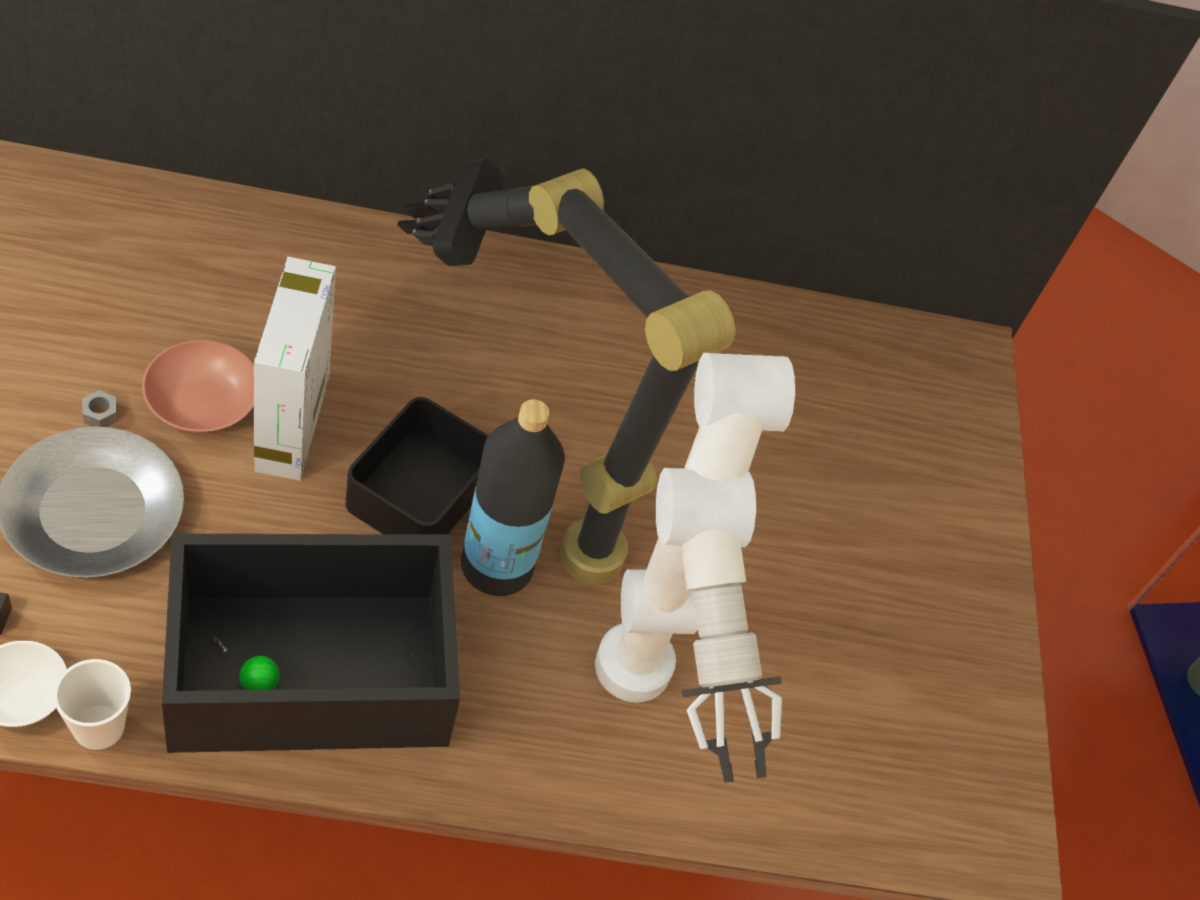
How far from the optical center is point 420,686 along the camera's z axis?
1776 millimetres

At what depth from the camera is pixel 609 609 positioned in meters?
1.879

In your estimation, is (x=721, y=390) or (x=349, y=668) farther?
(x=349, y=668)

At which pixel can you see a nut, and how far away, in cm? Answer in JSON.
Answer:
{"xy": [99, 402], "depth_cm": 190.7}

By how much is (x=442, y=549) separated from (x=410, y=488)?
196 mm

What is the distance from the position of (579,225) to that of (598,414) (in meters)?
0.373

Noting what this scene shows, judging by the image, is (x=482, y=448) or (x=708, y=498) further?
(x=482, y=448)

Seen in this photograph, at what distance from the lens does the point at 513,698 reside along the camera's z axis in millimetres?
1791

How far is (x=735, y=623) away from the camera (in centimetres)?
137.4

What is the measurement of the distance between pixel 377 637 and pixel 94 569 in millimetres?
323

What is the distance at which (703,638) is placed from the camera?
1.386m

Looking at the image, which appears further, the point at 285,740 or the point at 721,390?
the point at 285,740

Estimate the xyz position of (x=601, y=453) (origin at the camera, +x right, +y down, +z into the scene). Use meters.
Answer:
(0.002, 0.004, 2.007)

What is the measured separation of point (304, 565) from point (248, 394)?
0.290 metres

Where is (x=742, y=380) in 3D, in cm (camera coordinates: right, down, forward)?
(12.5, -6.1, 138.8)

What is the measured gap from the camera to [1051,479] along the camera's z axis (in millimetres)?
3107

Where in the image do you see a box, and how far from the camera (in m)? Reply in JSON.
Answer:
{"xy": [293, 368], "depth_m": 1.731}

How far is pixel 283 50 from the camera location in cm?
195.9

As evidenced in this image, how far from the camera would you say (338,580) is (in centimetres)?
178.9
